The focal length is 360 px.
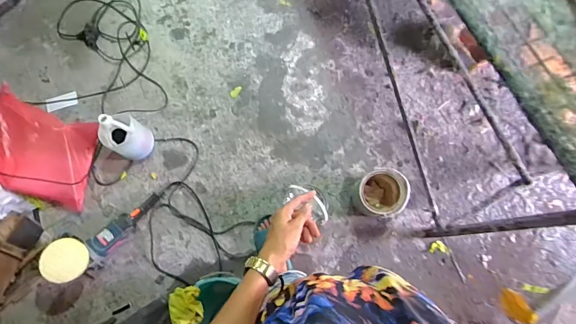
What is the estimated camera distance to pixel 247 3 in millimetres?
1715

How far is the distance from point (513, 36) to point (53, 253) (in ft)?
5.133

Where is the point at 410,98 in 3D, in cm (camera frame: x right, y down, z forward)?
(55.5, -28.5, 163.0)

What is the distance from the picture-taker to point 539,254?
1551mm

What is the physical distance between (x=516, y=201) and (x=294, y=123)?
3.408ft

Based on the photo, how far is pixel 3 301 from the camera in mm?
1418

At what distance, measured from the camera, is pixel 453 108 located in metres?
1.636

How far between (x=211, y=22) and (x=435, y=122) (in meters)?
1.126

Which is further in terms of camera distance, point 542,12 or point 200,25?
point 200,25

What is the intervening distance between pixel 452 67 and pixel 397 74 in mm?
230

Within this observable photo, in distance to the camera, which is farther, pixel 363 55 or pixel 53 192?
pixel 363 55

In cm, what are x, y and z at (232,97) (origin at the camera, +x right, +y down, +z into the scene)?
(-24.8, -29.1, 161.6)

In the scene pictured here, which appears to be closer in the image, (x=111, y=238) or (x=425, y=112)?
(x=111, y=238)

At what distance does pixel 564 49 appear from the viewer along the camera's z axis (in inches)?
34.59

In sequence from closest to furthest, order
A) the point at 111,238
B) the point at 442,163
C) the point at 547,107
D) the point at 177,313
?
the point at 547,107
the point at 177,313
the point at 111,238
the point at 442,163

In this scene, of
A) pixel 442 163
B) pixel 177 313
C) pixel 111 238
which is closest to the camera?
pixel 177 313

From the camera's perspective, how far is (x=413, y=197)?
1.570m

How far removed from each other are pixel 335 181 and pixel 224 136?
20.33 inches

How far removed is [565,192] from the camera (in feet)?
5.148

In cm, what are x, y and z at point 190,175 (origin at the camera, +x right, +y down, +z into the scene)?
(-41.8, 5.8, 154.8)

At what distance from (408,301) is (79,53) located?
175.0 centimetres

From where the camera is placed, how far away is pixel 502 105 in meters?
1.635

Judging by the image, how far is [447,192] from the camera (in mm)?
1571
